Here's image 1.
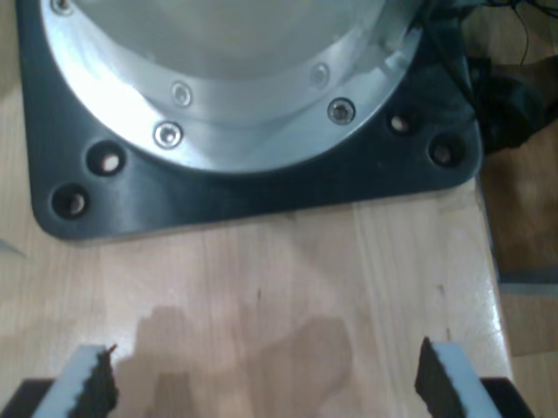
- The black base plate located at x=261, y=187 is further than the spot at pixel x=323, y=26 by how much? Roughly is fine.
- Roughly 43 millimetres.
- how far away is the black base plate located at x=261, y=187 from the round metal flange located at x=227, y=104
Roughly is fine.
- Roughly 31 millimetres.
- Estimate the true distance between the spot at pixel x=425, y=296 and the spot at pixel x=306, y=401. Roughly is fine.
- Roughly 51 millimetres.
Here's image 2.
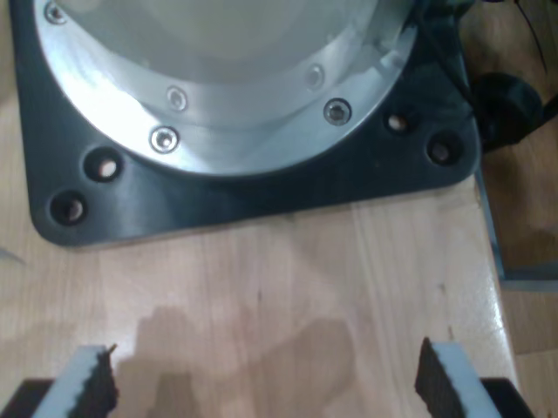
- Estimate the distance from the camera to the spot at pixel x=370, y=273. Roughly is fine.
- Roughly 174 millimetres.
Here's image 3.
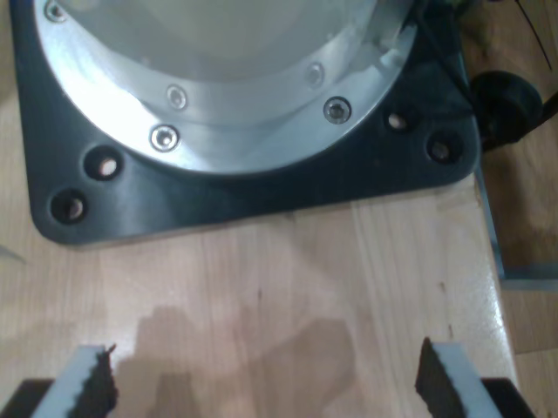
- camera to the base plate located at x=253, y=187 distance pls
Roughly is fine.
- Roughly 173 millimetres.
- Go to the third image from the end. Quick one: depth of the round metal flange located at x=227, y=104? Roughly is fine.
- Roughly 156 millimetres.
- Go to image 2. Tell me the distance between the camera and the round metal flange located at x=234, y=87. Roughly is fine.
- Roughly 147 millimetres.
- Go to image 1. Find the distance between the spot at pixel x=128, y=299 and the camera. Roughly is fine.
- Roughly 172 millimetres.
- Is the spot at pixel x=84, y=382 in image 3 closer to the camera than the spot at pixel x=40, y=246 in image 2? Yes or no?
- Yes.
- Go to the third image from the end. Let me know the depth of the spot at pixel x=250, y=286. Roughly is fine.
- Roughly 174 millimetres.
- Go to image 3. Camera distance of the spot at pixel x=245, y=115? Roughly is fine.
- Roughly 160 millimetres.
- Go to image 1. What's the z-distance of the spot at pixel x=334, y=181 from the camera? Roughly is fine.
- Roughly 174 millimetres.
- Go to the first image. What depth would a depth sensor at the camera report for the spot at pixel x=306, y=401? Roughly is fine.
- Roughly 170 millimetres.
